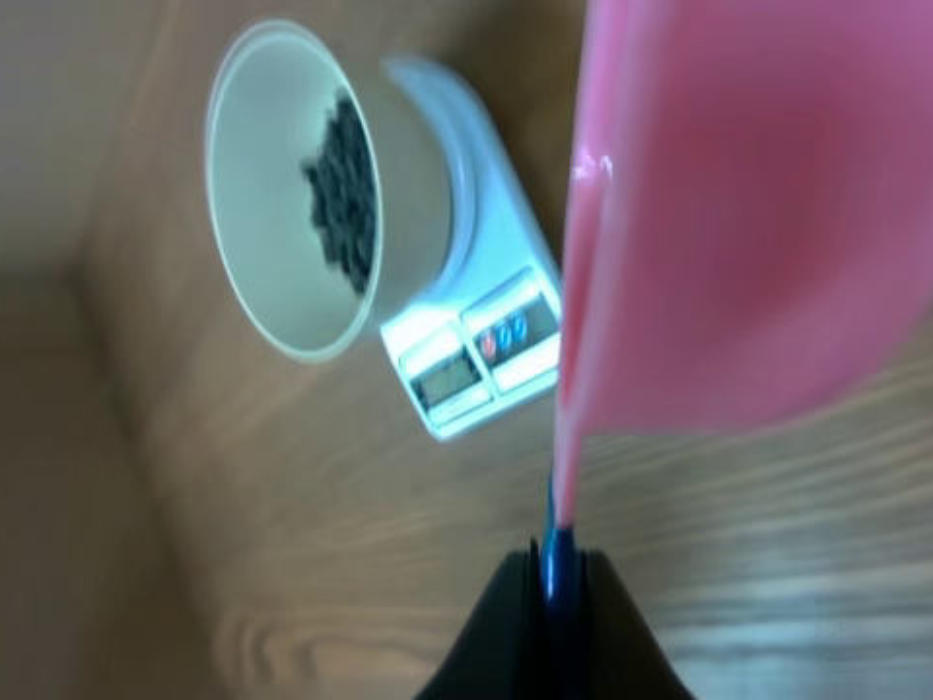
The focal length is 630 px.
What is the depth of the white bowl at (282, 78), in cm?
32.6
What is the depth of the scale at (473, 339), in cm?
37.6
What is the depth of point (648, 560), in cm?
35.8
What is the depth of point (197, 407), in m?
0.72
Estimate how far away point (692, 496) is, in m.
0.33
